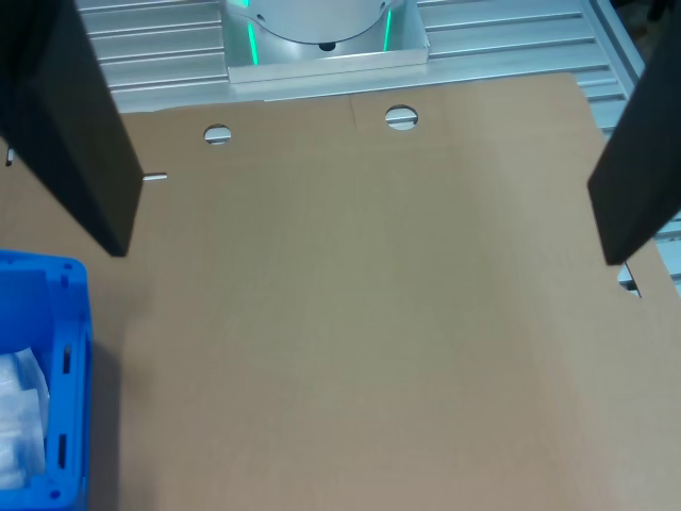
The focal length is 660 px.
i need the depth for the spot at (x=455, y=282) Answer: 52.7 centimeters
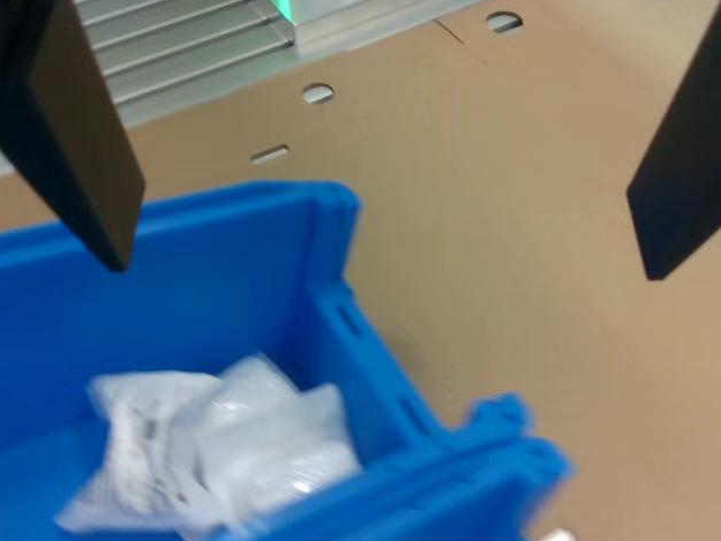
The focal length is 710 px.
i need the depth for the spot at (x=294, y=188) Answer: 31.9 centimeters
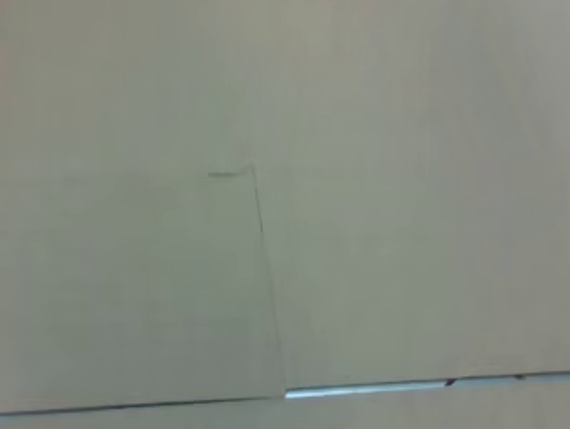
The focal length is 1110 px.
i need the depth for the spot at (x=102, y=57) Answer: 35.3 centimeters
